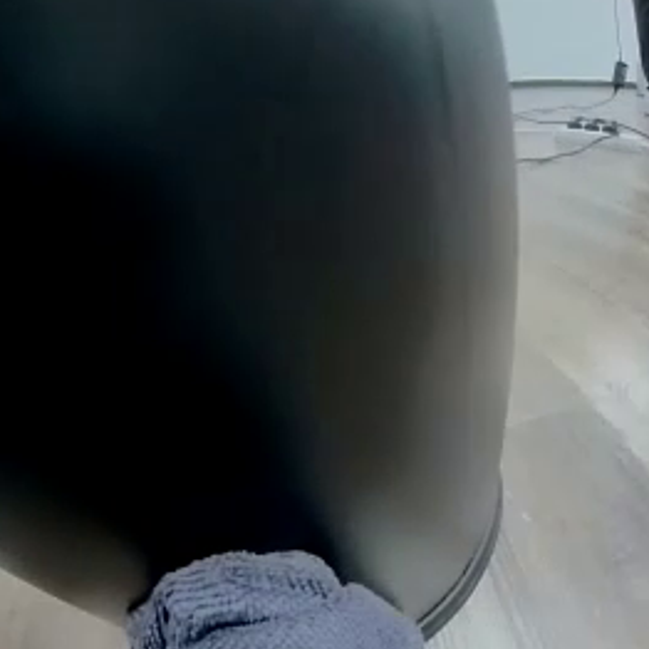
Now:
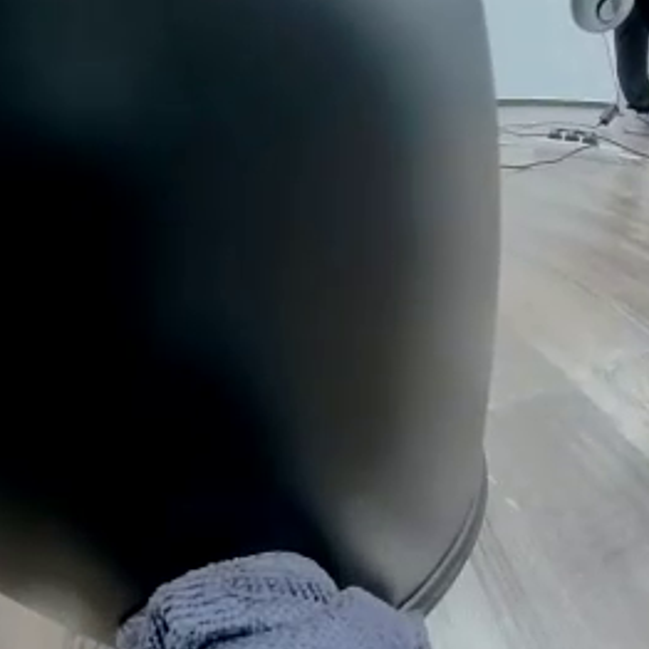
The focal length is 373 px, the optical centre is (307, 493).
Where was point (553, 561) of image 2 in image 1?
[559, 570]
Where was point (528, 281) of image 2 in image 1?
[547, 290]
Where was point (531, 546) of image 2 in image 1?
[540, 557]
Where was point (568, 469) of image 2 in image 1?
[577, 485]
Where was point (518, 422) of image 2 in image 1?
[533, 439]
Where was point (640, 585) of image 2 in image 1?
[636, 593]
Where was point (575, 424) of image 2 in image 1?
[586, 441]
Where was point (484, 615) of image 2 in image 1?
[500, 625]
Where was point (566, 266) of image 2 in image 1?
[584, 272]
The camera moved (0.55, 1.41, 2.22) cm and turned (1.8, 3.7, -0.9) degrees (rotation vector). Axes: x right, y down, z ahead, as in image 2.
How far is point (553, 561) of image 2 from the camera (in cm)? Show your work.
Same point in image 1: (559, 570)
Lens distortion: too large to triangulate
Estimated depth ≈ 12.8 cm
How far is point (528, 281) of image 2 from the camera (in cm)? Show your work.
Same point in image 1: (547, 290)
Lens distortion: too large to triangulate
Estimated depth ≈ 25.3 cm
